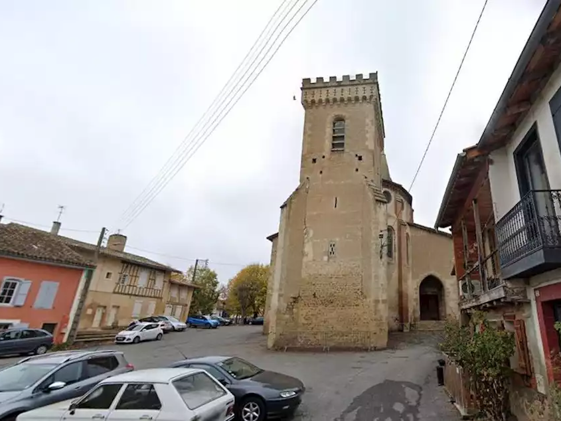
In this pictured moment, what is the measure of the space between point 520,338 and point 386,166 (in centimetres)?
3008

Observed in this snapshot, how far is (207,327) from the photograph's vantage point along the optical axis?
36.2m

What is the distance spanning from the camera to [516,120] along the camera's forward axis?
646cm

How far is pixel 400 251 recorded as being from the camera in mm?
27761

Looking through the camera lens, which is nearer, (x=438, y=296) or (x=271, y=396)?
(x=271, y=396)

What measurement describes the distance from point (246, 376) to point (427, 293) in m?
24.1

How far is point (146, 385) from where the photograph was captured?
5.41 metres

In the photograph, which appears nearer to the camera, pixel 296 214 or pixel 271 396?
pixel 271 396

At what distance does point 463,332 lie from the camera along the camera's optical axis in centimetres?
790

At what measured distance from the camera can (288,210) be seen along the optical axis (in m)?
22.6

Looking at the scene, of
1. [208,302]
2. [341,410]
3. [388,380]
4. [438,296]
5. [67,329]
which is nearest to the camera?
[341,410]

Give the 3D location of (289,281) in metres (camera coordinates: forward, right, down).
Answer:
(21.03, 0.59, 4.46)

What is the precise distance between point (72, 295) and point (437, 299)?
2697 cm

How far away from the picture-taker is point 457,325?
1038 centimetres

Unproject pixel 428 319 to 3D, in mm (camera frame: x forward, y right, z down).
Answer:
(27486, 12192, 8929)

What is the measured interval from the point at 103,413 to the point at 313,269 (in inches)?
642

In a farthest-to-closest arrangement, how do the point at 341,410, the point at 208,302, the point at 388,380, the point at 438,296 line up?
the point at 208,302 > the point at 438,296 > the point at 388,380 > the point at 341,410

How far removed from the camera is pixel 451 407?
801cm

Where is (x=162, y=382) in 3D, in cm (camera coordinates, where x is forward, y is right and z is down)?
(536, -190, 276)

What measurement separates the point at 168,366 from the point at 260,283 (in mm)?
38736

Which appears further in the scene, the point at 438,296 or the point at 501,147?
the point at 438,296

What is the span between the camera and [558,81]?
5.13m

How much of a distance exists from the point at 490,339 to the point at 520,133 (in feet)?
12.9
